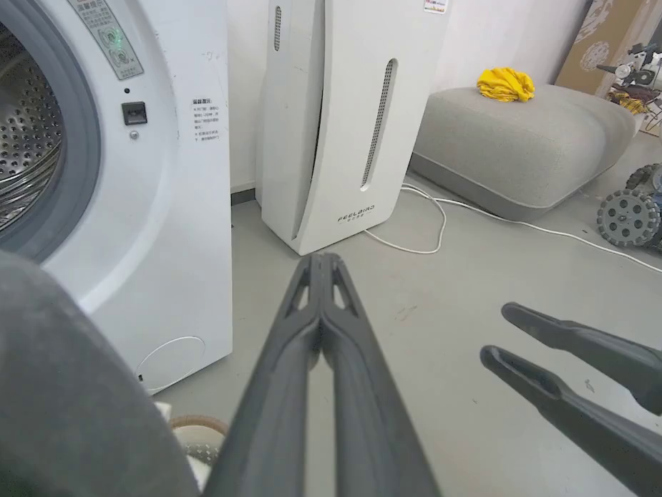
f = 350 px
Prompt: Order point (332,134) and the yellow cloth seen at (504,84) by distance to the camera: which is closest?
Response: point (332,134)

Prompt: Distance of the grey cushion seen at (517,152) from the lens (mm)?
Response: 1139

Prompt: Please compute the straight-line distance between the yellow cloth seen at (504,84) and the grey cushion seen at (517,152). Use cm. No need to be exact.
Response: 30

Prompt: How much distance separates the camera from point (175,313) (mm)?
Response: 514

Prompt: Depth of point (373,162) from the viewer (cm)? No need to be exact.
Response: 89

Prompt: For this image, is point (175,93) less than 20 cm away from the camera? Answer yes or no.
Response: No

